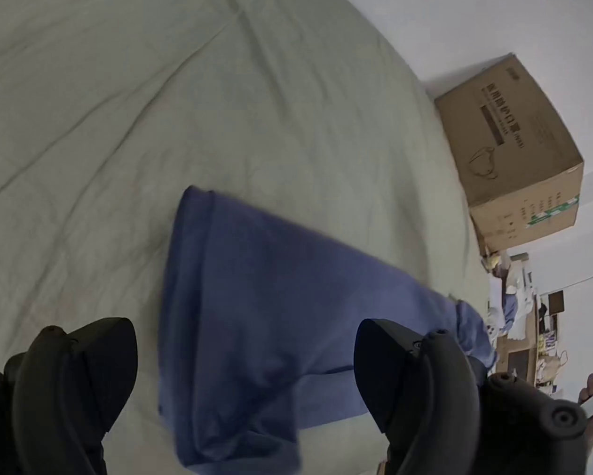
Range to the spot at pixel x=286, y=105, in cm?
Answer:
approx. 25.0 cm
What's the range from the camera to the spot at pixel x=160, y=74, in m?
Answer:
approx. 0.158 m
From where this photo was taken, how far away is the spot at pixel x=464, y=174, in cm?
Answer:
approx. 88.8 cm
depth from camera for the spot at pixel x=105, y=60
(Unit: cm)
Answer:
approx. 12.7 cm
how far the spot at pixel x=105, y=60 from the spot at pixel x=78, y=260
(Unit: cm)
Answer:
approx. 14.5 cm
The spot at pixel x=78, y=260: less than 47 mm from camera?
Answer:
no
